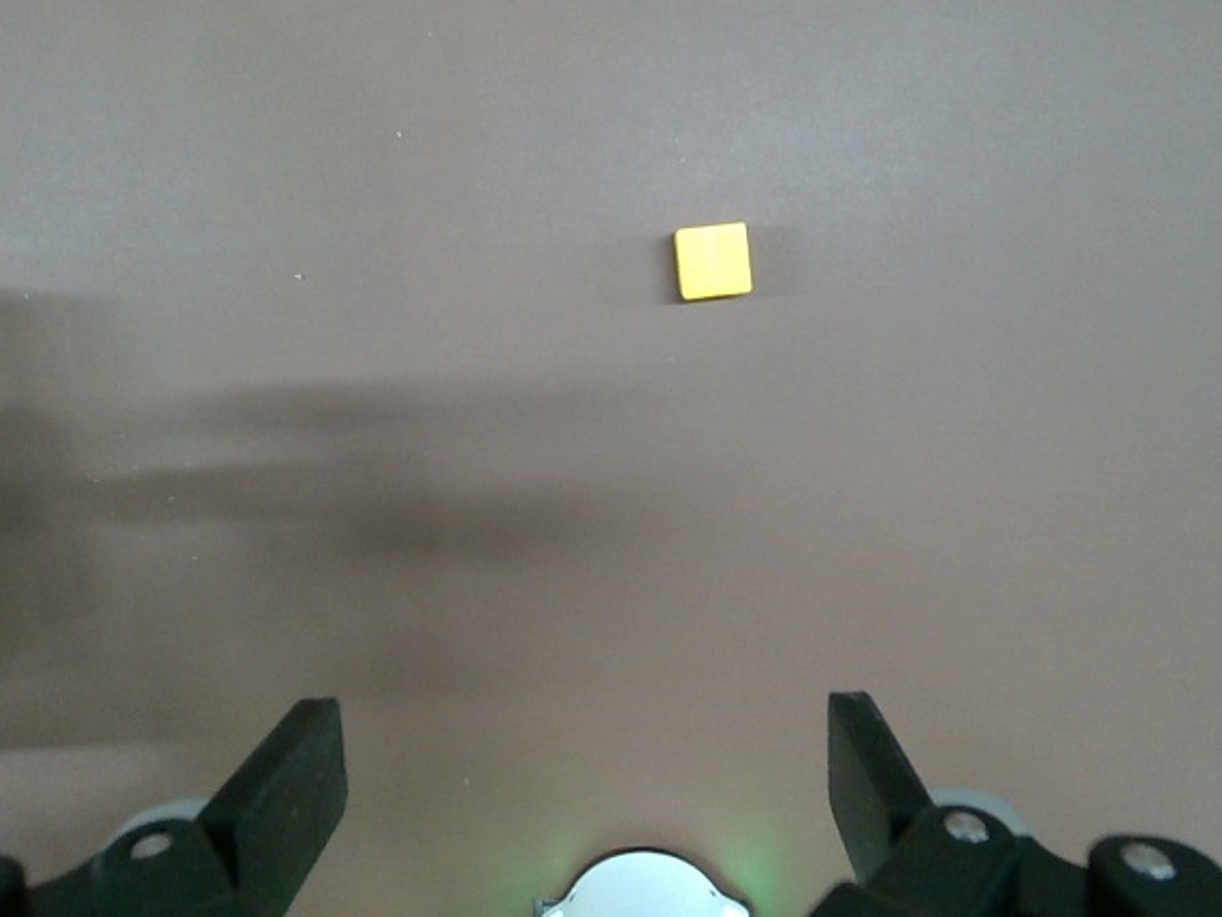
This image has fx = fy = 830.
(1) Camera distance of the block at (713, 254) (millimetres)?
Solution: 598 millimetres
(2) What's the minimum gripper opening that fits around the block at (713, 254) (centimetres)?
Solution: 5.1 centimetres
